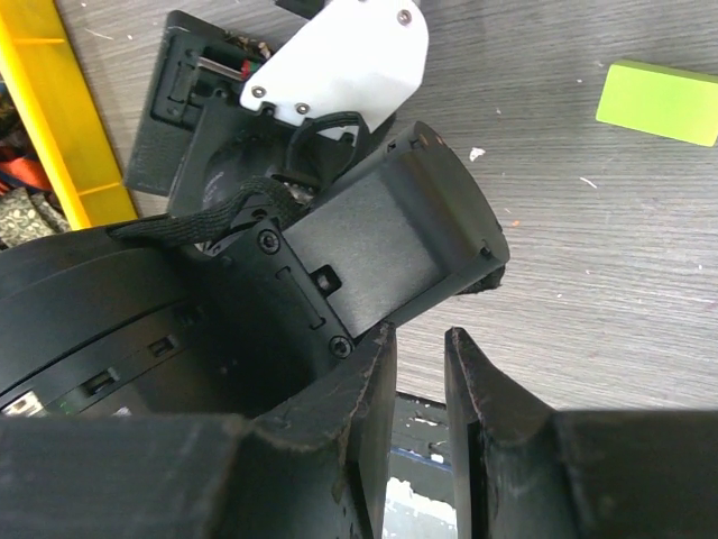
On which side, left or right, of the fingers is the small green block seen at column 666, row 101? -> right
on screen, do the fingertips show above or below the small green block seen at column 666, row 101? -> below
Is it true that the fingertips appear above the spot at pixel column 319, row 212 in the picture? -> no
